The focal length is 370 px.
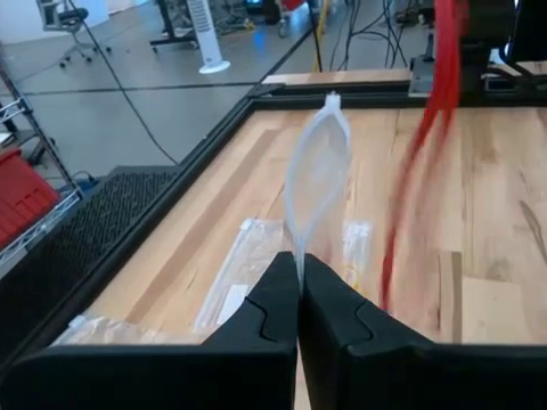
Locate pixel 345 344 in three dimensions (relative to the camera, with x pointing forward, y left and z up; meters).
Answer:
(0.060, -0.012, -0.023)

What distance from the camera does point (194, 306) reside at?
36.7 centimetres

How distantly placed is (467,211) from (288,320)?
1.326 ft

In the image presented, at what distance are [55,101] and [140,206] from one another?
3.65 metres

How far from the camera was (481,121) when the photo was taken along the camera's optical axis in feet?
1.80

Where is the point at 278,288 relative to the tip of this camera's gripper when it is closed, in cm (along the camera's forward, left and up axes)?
(-3.0, 0.6, 0.2)

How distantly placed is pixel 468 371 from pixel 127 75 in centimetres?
446.8

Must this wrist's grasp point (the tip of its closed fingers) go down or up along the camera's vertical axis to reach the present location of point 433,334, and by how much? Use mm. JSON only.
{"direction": "down", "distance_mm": 86}

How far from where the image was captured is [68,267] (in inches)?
26.60

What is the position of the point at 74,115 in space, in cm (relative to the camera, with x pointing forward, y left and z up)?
(327.0, 179.7, 80.8)

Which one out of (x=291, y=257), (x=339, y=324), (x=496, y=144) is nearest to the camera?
(x=339, y=324)

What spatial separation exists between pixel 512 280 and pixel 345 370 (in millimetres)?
341

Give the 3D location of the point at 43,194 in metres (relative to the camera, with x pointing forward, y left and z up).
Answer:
(1.196, 0.763, 0.036)

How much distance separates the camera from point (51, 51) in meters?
4.77

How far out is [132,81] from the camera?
12.363 feet

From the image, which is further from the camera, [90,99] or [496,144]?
[90,99]

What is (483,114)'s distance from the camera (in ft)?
1.84

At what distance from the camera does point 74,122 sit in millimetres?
3140

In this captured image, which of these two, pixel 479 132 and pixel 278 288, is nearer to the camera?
pixel 278 288

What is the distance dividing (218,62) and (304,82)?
3.00 metres

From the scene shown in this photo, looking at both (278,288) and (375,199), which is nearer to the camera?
(278,288)

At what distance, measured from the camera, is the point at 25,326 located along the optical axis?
0.57 m

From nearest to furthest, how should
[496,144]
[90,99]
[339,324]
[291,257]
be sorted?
[339,324]
[291,257]
[496,144]
[90,99]

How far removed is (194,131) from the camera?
8.430ft

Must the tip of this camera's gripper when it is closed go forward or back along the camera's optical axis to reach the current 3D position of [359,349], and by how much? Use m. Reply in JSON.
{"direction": "back", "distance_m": 0.053}

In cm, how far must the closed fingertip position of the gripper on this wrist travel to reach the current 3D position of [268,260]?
29.6

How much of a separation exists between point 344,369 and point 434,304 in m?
0.30
